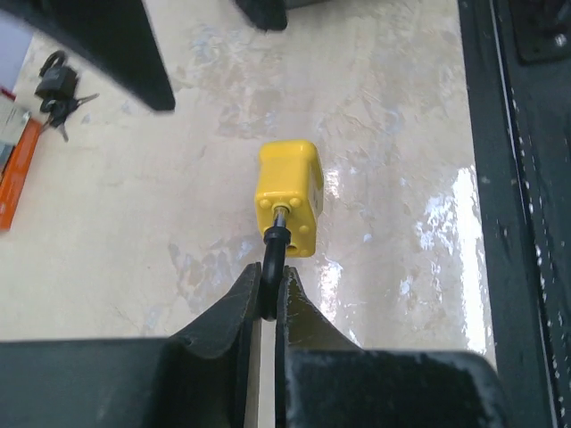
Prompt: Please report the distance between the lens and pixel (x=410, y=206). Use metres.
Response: 0.352 metres

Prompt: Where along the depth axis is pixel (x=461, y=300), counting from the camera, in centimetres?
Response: 31.4 centimetres

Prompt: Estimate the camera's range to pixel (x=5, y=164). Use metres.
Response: 0.493 metres

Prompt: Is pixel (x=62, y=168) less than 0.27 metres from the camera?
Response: nope

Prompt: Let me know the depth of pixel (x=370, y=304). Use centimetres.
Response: 33.3 centimetres

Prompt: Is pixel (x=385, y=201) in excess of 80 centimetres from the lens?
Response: nope

